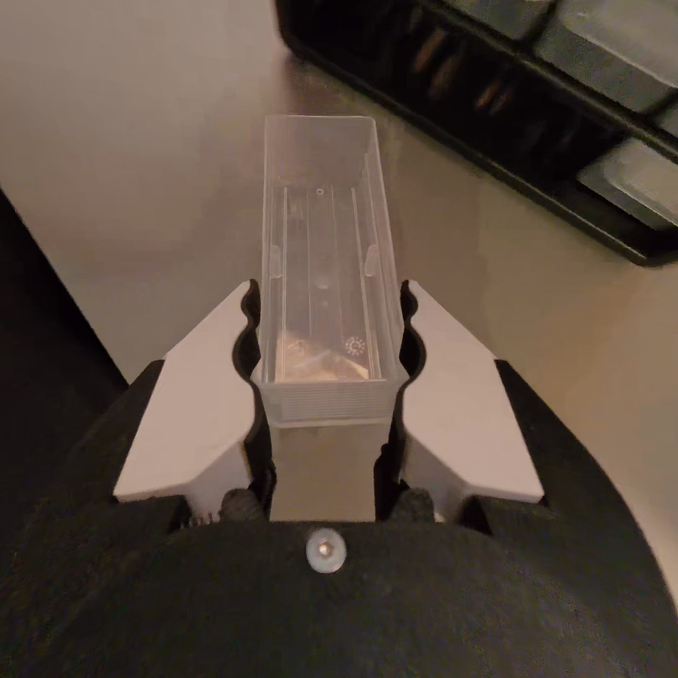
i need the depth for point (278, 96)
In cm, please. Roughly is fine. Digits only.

20

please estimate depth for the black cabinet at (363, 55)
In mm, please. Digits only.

188

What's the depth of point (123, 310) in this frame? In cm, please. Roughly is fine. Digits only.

20

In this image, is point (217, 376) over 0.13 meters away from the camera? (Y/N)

N.

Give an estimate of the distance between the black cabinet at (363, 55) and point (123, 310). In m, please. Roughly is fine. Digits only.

0.21

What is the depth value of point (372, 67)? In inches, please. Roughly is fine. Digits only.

7

